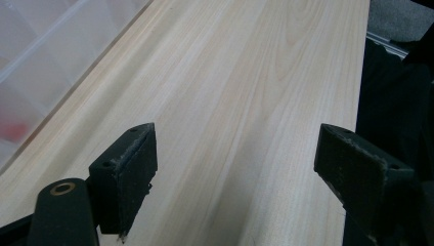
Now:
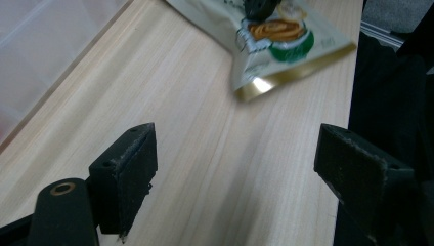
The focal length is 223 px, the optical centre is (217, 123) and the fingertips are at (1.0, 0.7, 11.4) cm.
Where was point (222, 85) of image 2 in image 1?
[236, 86]
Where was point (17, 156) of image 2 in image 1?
[42, 150]
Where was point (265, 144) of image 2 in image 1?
[277, 144]
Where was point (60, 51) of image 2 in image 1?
[84, 51]
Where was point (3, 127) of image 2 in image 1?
[30, 121]
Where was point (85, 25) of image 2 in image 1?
[106, 28]
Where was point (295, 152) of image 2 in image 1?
[305, 152]
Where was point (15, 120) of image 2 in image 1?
[41, 115]
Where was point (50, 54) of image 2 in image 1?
[76, 54]
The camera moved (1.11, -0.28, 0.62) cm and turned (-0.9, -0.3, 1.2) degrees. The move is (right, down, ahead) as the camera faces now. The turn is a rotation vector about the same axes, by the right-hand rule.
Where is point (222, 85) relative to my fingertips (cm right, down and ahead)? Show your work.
In image 1: (236, 86)
Lens distortion: small
Corrected for the turn = (236, 86) rotated by (0.9, 0.3, -1.2) degrees = (236, 82)
Disparity in x = 236 - 222 = 14 px
Pixels from centre = 236 - 217 = 19 px
Depth = (focal length * move right - pixels from centre * move ahead) / disparity = (223 * 1.11 - 19 * 0.62) / 14 = (247.53 - 11.78) / 14 = 235.75 / 14 = 16.8 cm
Right of the camera = (x - centre x) * depth / focal length = (222 - 217) * 16.8 / 223 = 0.4 cm
Down from the camera = (y - centre y) * depth / focal length = (85 - 123) * 16.8 / 223 = -2.9 cm
From the fingertips = (right, down, depth) - fingertips = (0.4, -2.9, 16.8) - (1.0, 0.7, 11.4) = (-0.6, -3.6, 5.4) cm
Between the fingers? no
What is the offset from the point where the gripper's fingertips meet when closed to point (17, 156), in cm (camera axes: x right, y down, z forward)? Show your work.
In image 1: (42, 150)
Lens distortion: small
Corrected for the turn = (42, 150) rotated by (0.9, 0.3, -1.2) degrees = (45, 150)
Disparity in x = 45 - 17 = 28 px
Pixels from centre = 45 - 217 = -172 px
Depth = (focal length * move right - pixels from centre * move ahead) / disparity = (223 * 1.11 - (-172) * 0.62) / 28 = (247.53 - (-106.64)) / 28 = 354.17 / 28 = 12.6 cm
Right of the camera = (x - centre x) * depth / focal length = (17 - 217) * 12.6 / 223 = -11.3 cm
Down from the camera = (y - centre y) * depth / focal length = (156 - 123) * 12.6 / 223 = 1.9 cm
From the fingertips = (right, down, depth) - fingertips = (-11.3, 1.9, 12.6) - (1.0, 0.7, 11.4) = (-12.3, 1.2, 1.2) cm
Between the fingers? no
